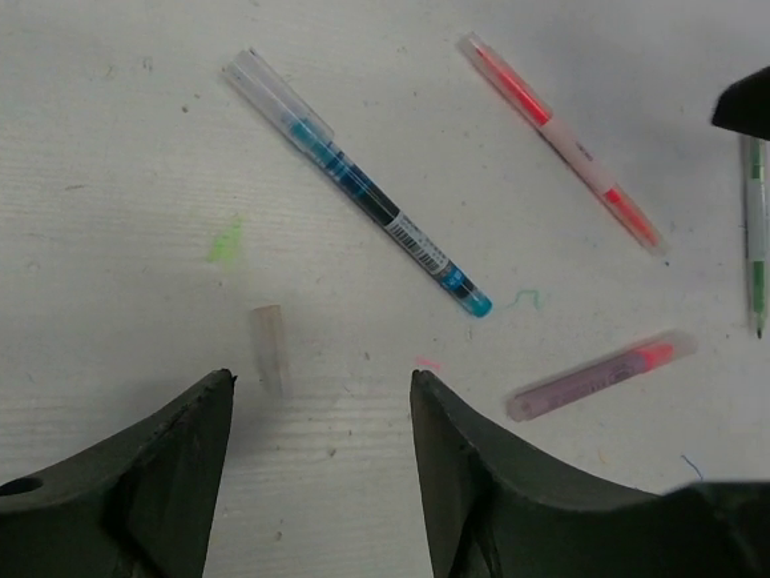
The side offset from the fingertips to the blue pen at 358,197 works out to 1.1 cm right.
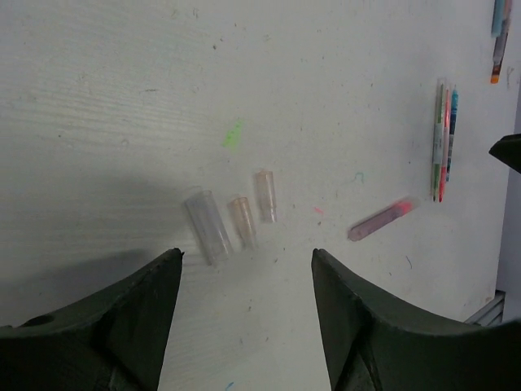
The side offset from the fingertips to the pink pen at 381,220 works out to 11.8 cm right.
